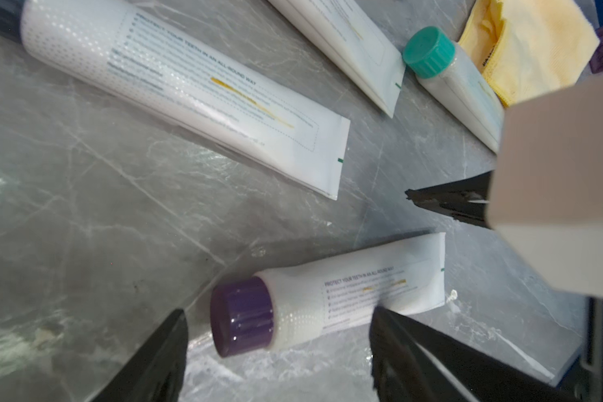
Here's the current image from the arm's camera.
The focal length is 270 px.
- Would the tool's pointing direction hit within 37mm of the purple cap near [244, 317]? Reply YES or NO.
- YES.
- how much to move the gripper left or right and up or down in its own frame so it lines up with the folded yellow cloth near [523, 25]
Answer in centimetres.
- 24.6cm to the right, then 8.4cm up.
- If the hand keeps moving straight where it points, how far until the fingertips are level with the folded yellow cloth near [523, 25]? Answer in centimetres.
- 24.4cm.
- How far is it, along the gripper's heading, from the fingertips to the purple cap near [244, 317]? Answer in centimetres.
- 1.3cm.
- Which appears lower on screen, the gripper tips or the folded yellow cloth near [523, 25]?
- The gripper tips.
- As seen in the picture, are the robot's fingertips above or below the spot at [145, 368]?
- Above.
